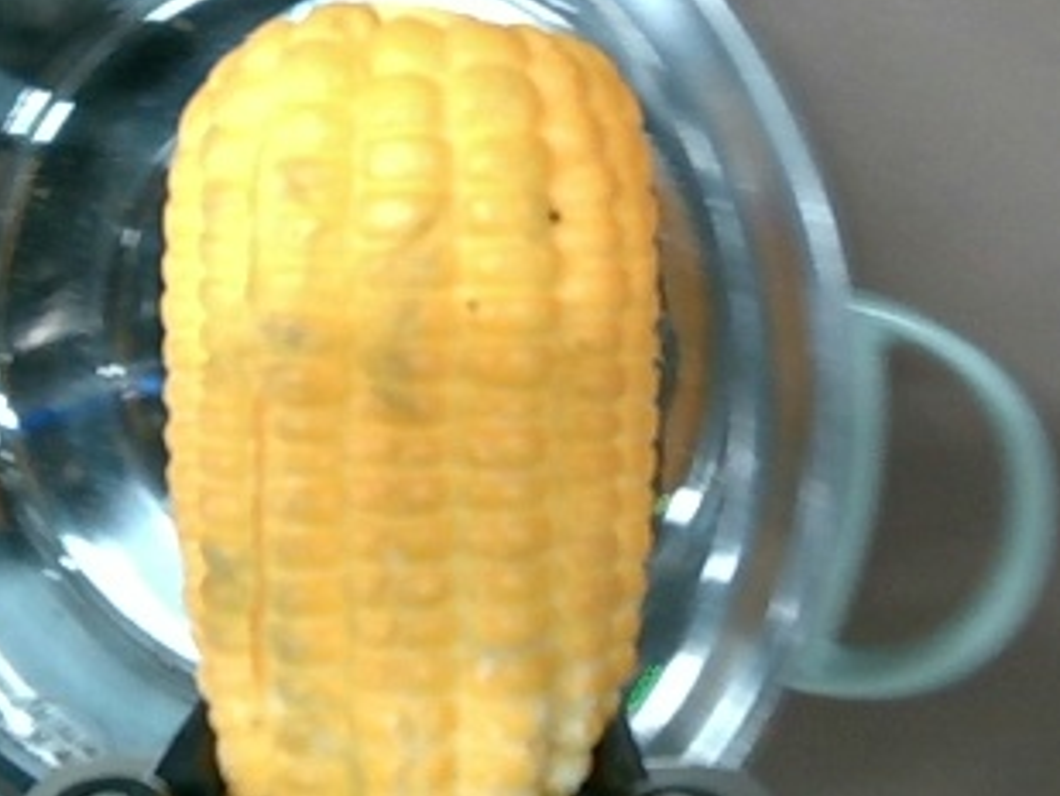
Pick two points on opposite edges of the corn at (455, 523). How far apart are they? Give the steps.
Real span ≈ 4.4 cm
Opposite edges: (180, 523), (650, 523)
Apparent span = 650 - 180 = 470 px
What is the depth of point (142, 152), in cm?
33.7
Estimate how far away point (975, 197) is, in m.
0.345
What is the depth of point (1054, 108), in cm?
34.1
